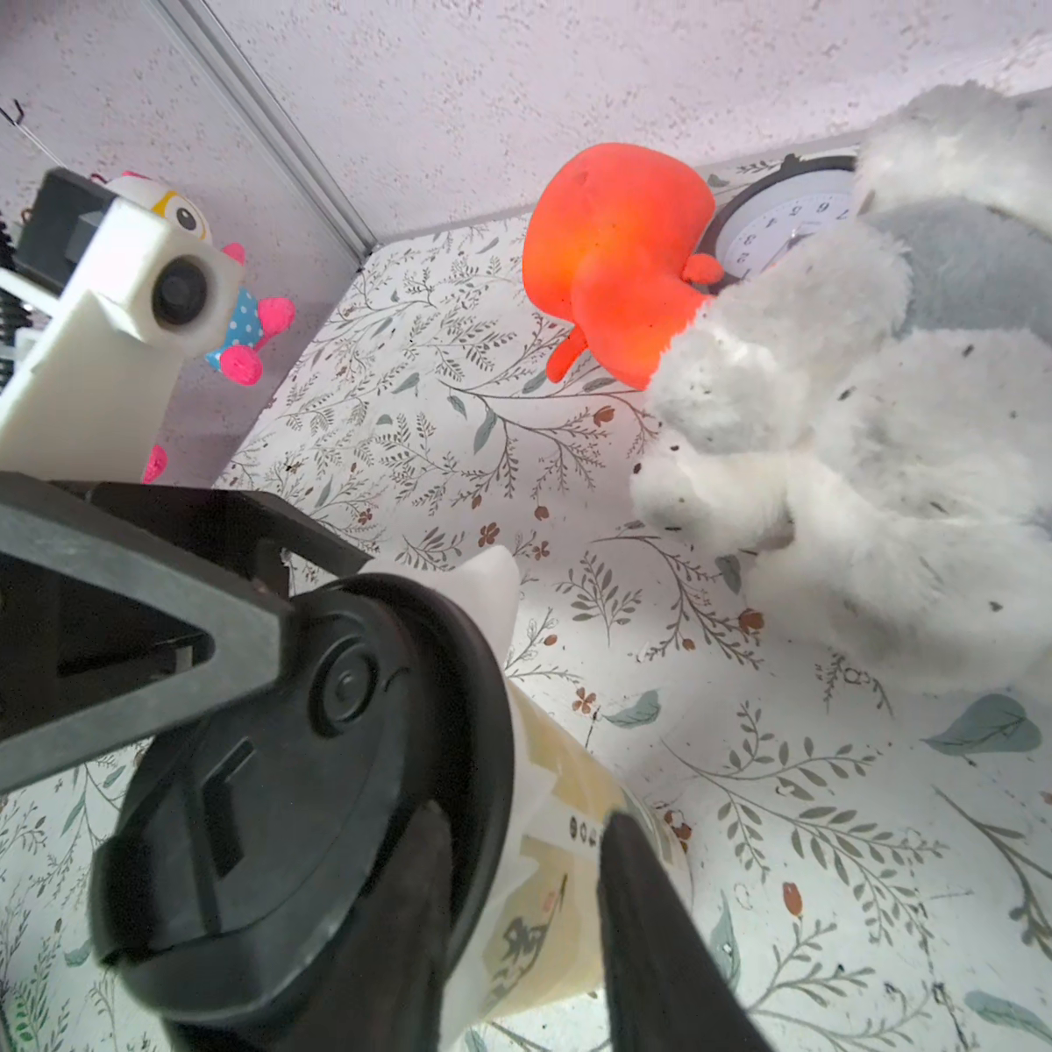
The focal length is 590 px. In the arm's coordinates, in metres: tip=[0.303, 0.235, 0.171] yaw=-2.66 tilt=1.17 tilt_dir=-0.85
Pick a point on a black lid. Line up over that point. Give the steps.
Black lid: at (273, 801)
Where the gripper would land: (758, 928)
Offset right in the image ≈ -0.049 m
Offset up in the image ≈ 0.010 m
Image right, in the arm's axes = (cos(yaw), sin(yaw)) = (cos(-2.66), sin(-2.66)) = (-0.886, -0.463)
Image up, in the arm's axes = (-sin(yaw), cos(yaw)) = (0.463, -0.886)
Move = offset right × image right + offset up × image up = -0.049 × (-0.886, -0.463) + 0.010 × (0.463, -0.886) = (0.048, 0.014) m
Goal = tip + move = (0.303, 0.235) + (0.048, 0.014) = (0.351, 0.249) m
Length of the move = √(0.048² + 0.014²) = 0.050 m
Lined up before the move (within 0.02 m)? 0.050 ≥ 0.02, so no
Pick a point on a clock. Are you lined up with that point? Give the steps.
Clock: at (787, 206)
Where the gripper would land: (758, 928)
Offset right in the image ≈ 0.099 m
Offset up in the image ≈ 0.342 m
Image right, in the arm's axes = (cos(yaw), sin(yaw)) = (cos(-2.66), sin(-2.66)) = (-0.886, -0.463)
Image up, in the arm's axes = (-sin(yaw), cos(yaw)) = (0.463, -0.886)
Move = offset right × image right + offset up × image up = 0.099 × (-0.886, -0.463) + 0.342 × (0.463, -0.886) = (0.071, -0.349) m
Goal = tip + move = (0.303, 0.235) + (0.071, -0.349) = (0.374, -0.114) m
Length of the move = √(0.071² + (-0.349)²) = 0.356 m
Lined up (within 0.02 m)? 0.356 ≥ 0.02, so no
